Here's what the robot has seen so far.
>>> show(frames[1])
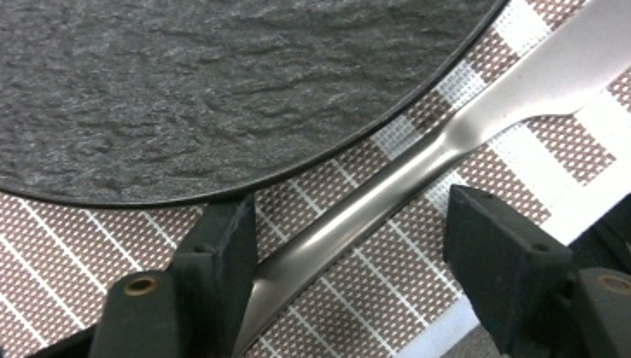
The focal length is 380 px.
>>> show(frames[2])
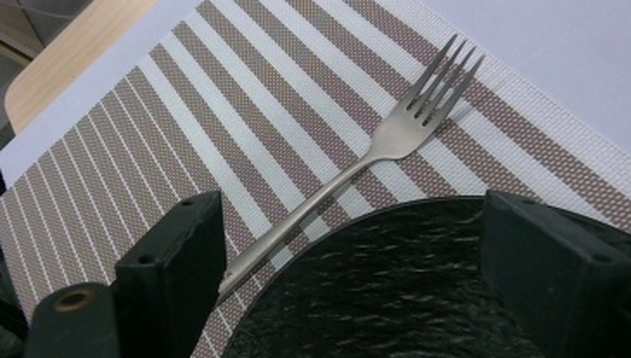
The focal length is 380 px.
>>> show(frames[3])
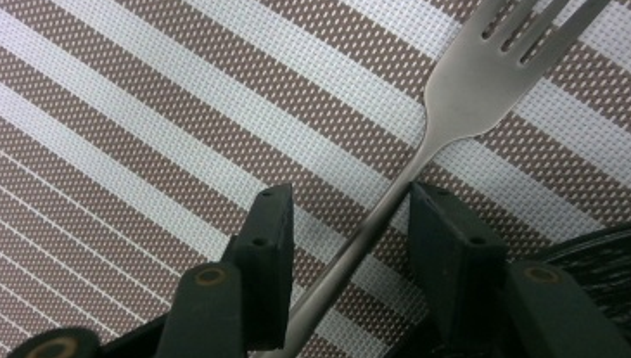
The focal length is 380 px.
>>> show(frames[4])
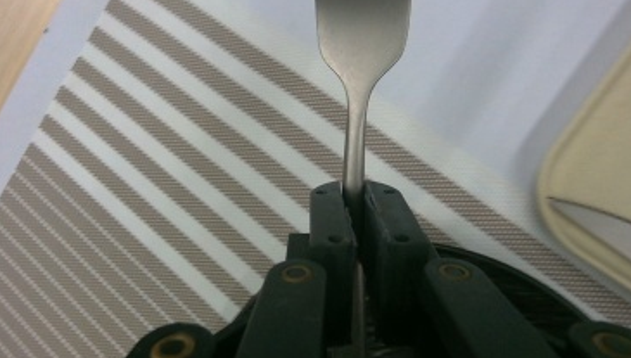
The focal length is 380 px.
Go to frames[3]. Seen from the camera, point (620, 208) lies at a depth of 4.0 in.
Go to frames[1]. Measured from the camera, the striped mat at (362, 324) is 4.3 in away.
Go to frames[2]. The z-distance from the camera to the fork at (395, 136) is 7.4 in.
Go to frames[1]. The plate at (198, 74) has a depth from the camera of 3.8 in.
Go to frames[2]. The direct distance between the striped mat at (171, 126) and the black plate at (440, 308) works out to 7.4 in.
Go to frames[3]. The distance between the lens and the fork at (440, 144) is 4.1 in.
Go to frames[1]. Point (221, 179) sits 3.5 in from the camera.
